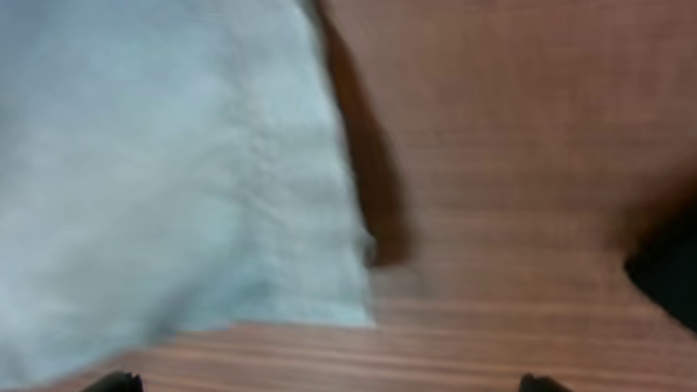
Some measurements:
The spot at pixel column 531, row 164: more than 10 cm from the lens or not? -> yes
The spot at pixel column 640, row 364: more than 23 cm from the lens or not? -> no
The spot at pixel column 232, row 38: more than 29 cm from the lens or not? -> no
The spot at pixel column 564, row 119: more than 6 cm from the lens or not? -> yes
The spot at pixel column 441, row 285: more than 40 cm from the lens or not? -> no
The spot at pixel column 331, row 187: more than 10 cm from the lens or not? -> yes
